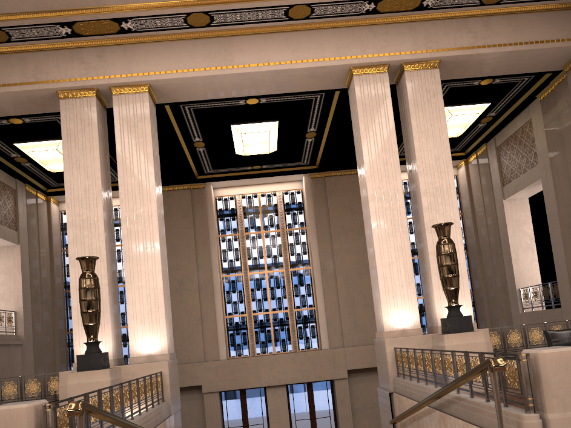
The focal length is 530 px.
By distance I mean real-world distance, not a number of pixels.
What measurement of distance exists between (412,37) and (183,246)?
930cm

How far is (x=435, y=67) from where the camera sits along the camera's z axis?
11125mm

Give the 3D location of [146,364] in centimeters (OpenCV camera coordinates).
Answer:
(-249, 269, 931)

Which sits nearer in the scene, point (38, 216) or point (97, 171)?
point (97, 171)

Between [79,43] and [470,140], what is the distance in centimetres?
1124

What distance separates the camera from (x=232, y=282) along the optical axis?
56.8 feet

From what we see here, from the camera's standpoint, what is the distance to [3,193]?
14.4m

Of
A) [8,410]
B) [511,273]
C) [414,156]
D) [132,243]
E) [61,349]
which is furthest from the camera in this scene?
[61,349]

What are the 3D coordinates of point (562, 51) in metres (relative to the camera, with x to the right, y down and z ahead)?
(5.62, -3.26, 11.35)

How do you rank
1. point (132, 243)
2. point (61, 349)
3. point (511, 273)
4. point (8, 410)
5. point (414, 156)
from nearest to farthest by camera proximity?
point (8, 410) → point (132, 243) → point (414, 156) → point (511, 273) → point (61, 349)

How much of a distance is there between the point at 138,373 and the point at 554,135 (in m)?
10.6

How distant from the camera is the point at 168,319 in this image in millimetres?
10032

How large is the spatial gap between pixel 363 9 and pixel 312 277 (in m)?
8.93

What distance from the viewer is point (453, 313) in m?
8.64

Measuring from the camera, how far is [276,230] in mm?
17755

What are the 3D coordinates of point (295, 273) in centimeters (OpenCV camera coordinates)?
(32, 197, 1743)

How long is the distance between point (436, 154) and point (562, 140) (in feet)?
12.4

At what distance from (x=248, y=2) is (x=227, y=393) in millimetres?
11091

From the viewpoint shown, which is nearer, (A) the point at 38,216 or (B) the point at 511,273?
(B) the point at 511,273

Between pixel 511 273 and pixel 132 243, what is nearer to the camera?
pixel 132 243

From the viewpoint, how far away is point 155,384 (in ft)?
28.6

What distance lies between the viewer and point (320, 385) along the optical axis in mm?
16169

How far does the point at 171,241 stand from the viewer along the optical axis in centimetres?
1689
